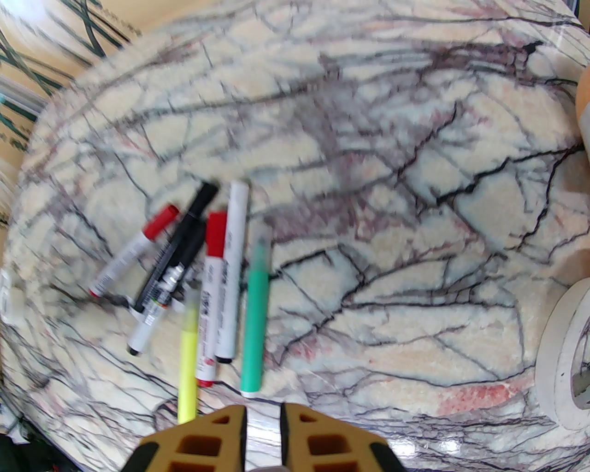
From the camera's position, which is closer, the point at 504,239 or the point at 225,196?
the point at 504,239

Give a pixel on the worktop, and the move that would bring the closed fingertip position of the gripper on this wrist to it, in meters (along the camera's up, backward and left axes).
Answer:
(415,231), offset (0.054, -0.110, -0.103)

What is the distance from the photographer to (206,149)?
288 mm

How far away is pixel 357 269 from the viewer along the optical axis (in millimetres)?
211

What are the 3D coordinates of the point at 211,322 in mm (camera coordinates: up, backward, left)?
(-64, -231, 42)

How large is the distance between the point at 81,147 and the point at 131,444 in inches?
16.43

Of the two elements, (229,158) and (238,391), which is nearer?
(238,391)

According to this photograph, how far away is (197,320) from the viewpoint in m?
0.244

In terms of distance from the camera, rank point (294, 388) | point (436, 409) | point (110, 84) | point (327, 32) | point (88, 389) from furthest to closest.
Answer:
point (110, 84) → point (88, 389) → point (327, 32) → point (294, 388) → point (436, 409)

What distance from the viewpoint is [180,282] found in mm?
261

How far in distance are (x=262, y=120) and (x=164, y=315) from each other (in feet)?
0.651

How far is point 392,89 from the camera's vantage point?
226mm

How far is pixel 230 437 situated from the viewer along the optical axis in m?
0.064

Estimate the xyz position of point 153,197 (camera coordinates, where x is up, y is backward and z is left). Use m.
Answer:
(0.043, -0.303, 0.116)

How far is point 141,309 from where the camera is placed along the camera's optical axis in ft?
0.871

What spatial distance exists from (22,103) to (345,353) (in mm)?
890

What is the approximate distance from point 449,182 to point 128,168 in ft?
1.078

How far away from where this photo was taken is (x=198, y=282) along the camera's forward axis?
10.24 inches
